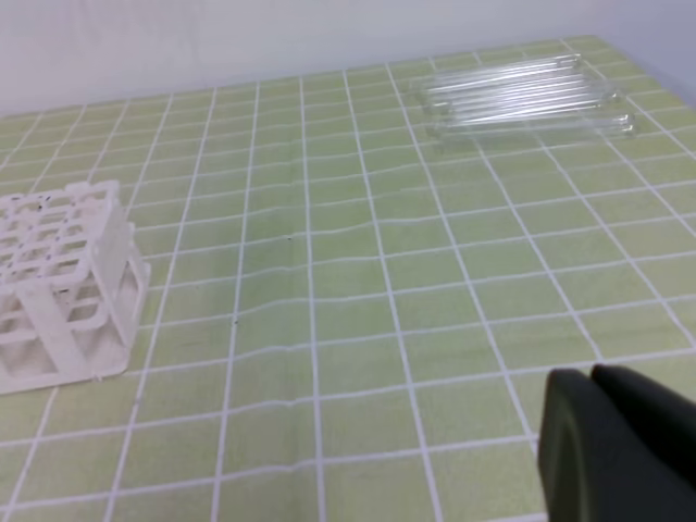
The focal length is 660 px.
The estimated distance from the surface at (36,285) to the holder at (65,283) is 1.3 centimetres.
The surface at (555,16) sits 73.5 centimetres from the camera.
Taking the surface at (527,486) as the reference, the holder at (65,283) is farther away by 4.1 centimetres.
